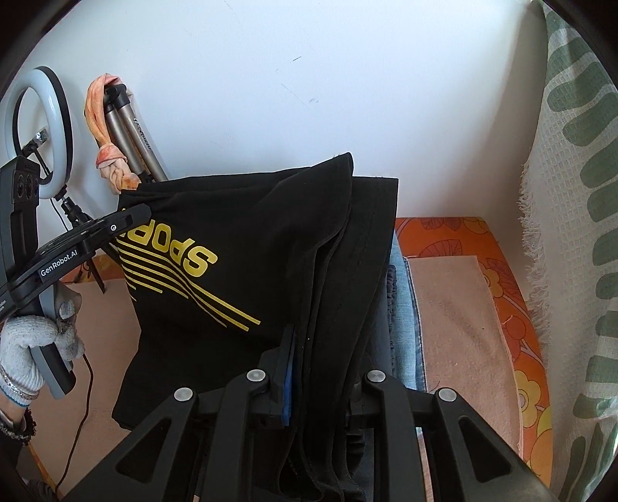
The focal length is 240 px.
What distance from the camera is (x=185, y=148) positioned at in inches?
10.45

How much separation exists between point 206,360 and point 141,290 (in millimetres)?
88

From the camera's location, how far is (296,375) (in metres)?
0.093

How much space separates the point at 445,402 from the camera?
0.058 m

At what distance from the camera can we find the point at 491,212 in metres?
0.302

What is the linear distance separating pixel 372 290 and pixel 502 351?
0.677ft

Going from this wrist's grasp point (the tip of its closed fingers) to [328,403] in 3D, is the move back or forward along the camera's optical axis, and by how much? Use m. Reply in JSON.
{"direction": "back", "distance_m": 0.045}

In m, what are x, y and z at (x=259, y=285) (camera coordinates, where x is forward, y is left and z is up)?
(0.153, 0.034, -0.011)

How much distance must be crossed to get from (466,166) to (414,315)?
0.762ft

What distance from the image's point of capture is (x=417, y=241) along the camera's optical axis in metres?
0.309

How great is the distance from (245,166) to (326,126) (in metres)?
0.120

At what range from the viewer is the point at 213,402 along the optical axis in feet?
0.222

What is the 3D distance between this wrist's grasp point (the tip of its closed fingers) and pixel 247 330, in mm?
48

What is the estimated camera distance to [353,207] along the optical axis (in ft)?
0.395

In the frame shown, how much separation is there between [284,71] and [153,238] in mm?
218

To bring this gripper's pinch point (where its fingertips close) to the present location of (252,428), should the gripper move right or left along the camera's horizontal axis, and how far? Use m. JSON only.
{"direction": "left", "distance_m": 0.020}

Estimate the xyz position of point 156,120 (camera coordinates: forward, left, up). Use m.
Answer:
(0.226, 0.213, 0.202)

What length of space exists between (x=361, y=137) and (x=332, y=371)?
0.262 m

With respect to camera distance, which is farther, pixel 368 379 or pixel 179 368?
pixel 179 368

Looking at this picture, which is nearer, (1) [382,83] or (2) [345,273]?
(2) [345,273]

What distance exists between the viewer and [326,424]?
0.265 ft

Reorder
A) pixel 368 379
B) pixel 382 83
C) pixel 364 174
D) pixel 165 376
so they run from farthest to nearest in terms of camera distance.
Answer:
pixel 364 174 → pixel 382 83 → pixel 165 376 → pixel 368 379

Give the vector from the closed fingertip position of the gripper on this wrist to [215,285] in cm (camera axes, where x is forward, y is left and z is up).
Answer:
(2.9, 6.9, 2.4)

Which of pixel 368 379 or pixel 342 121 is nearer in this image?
pixel 368 379

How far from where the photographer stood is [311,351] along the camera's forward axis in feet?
0.325

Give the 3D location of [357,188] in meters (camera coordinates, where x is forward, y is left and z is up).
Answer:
(0.126, -0.026, 0.044)

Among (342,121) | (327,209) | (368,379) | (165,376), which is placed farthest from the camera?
(342,121)
